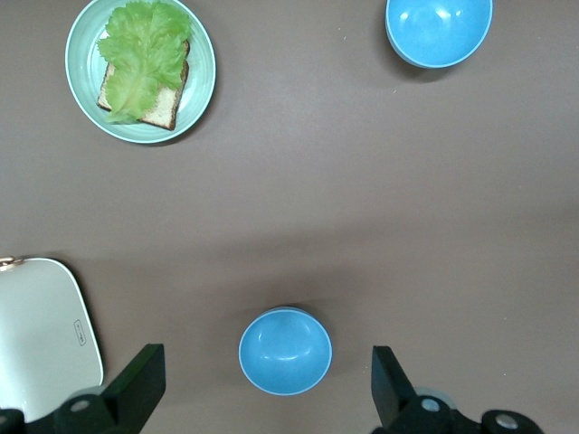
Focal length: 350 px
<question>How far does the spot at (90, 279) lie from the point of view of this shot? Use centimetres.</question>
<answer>53.2 cm</answer>
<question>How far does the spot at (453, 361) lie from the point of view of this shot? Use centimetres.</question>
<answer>56.3 cm</answer>
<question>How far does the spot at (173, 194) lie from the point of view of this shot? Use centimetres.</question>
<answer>51.2 cm</answer>
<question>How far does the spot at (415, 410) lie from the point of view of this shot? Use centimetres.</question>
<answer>10.2 cm</answer>
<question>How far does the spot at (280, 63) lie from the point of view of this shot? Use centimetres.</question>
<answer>48.2 cm</answer>
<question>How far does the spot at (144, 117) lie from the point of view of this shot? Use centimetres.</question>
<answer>47.7 cm</answer>
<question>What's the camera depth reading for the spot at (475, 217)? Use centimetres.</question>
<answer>52.3 cm</answer>
